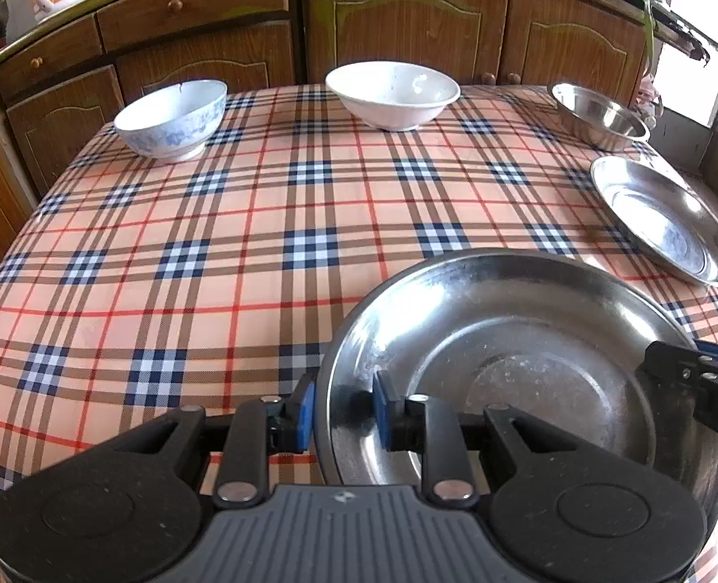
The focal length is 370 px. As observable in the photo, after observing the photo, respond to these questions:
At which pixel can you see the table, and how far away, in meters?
(201, 259), 0.266 meters

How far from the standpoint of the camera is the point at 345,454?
0.134 m

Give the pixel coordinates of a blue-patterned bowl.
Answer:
(172, 119)

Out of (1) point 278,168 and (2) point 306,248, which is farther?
(1) point 278,168

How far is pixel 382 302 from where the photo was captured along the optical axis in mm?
184

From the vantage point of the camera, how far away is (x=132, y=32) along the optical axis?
462 millimetres

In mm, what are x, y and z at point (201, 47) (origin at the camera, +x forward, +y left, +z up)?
(542, 297, 472)

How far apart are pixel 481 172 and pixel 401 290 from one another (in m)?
0.223

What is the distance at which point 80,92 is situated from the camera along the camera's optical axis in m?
0.532

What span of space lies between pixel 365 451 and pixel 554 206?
0.298 metres

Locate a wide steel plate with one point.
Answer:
[520,337]

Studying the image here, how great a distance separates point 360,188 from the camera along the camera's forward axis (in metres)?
0.320

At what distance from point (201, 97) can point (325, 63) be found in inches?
13.08

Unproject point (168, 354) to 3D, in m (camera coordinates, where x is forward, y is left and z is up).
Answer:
(0.214, 0.124, -0.040)

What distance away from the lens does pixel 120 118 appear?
0.309 metres

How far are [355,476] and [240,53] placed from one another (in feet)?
2.369

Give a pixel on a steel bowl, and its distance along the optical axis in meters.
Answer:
(599,114), 0.446 meters

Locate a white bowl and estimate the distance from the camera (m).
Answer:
(393, 94), 0.430 m

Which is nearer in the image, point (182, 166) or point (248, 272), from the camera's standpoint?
point (248, 272)

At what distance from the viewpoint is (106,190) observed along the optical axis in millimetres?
327

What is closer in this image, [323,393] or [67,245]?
[323,393]

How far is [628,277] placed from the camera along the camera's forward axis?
259mm
